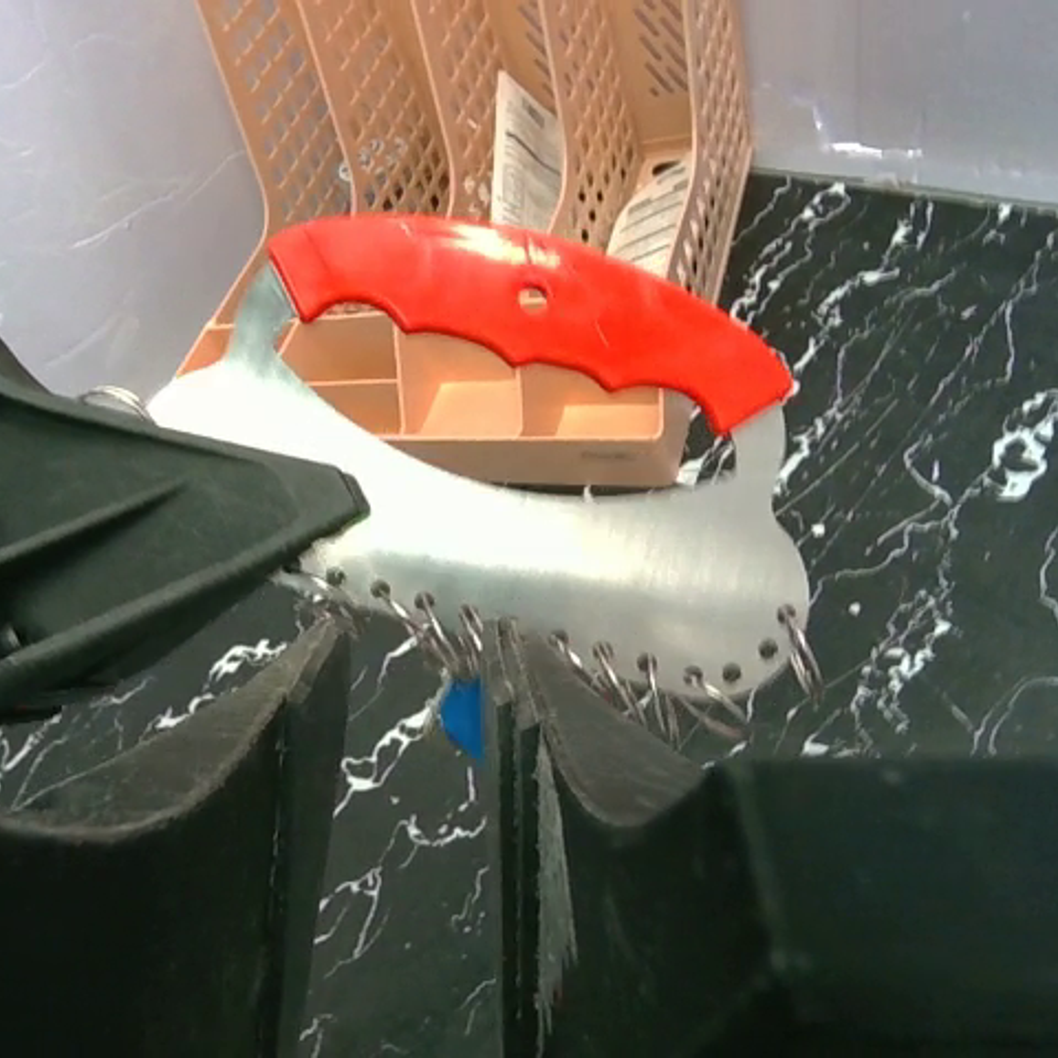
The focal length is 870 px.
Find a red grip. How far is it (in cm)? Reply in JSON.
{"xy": [618, 325], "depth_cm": 18.5}
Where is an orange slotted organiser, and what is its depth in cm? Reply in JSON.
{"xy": [642, 87], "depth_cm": 62.3}
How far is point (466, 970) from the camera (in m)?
0.378
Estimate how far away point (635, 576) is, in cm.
18.5
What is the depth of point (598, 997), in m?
0.058
